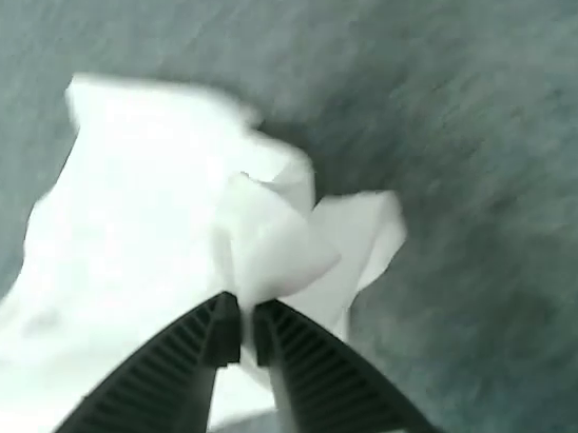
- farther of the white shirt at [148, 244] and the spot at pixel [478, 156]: The white shirt at [148, 244].
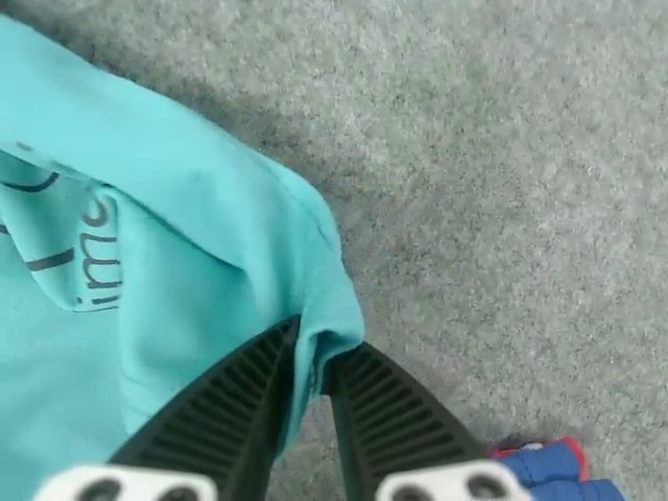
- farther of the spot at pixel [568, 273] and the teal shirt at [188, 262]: The spot at pixel [568, 273].
